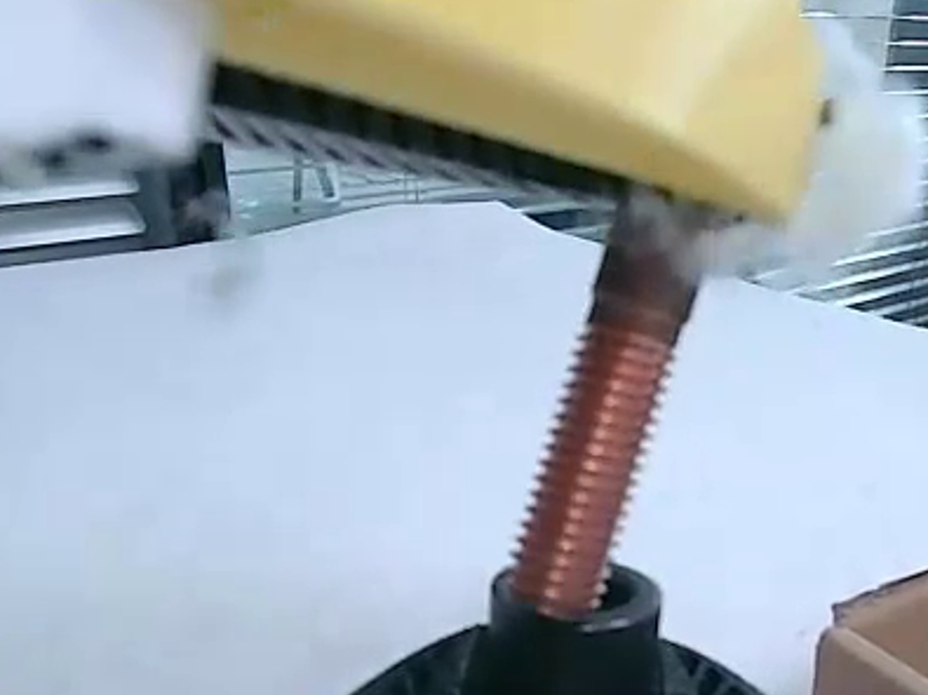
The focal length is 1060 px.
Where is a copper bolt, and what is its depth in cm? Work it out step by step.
Pixel: (644, 297)
Edge pixels: (545, 611), (659, 243)
Span in pixels = √((659 − 545)² + (611 − 243)²) = 385 px
Physical span ≈ 3.7 cm
Distance = focal length × physical span ÷ span in pixels = 1060 × 3.7 ÷ 385 = 10.2 cm
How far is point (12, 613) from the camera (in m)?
0.25
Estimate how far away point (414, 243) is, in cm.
61.1
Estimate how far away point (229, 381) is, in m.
0.40
